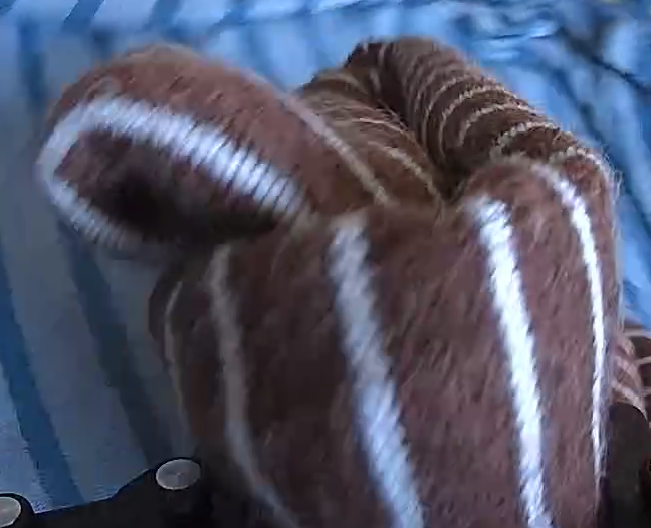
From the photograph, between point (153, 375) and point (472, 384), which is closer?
point (472, 384)

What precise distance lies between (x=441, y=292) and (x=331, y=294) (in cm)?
1.3

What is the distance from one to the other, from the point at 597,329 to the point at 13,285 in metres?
0.176

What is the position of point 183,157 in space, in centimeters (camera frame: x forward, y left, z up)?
(8.3, 2.0, 1.4)

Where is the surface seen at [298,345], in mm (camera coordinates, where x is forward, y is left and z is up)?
(72, 3, -10)

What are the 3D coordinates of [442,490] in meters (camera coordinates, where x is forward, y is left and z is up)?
(0.070, -0.013, -0.028)

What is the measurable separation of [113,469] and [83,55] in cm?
15.7

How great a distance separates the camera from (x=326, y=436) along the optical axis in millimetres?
72

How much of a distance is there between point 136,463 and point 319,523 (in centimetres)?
11.7

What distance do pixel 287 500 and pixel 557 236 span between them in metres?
0.048

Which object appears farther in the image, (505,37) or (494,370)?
(505,37)

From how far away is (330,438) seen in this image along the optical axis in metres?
0.072

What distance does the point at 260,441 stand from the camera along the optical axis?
0.250 feet

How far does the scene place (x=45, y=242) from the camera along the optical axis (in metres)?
0.194

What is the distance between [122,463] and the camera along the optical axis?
0.173 meters

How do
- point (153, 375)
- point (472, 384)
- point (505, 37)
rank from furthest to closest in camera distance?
point (505, 37) > point (153, 375) > point (472, 384)

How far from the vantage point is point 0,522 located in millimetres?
71

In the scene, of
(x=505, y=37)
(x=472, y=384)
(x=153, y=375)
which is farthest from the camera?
(x=505, y=37)

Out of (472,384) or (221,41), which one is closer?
(472,384)

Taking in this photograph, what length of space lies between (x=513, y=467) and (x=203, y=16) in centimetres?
24.1

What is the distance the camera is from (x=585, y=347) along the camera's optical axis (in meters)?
0.072

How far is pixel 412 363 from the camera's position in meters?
0.068

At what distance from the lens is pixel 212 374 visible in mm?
80
